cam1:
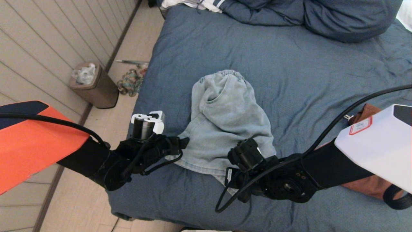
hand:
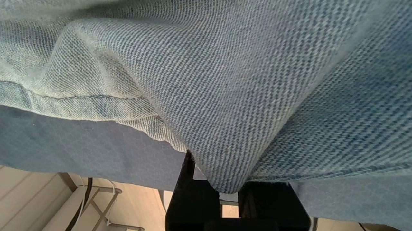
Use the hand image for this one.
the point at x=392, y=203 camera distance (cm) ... 12.9
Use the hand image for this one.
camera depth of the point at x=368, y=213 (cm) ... 14.2
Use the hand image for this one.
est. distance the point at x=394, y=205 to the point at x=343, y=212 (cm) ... 3.0
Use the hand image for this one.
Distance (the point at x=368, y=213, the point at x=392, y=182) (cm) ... 3.7
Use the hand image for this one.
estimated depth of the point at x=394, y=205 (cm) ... 12.9
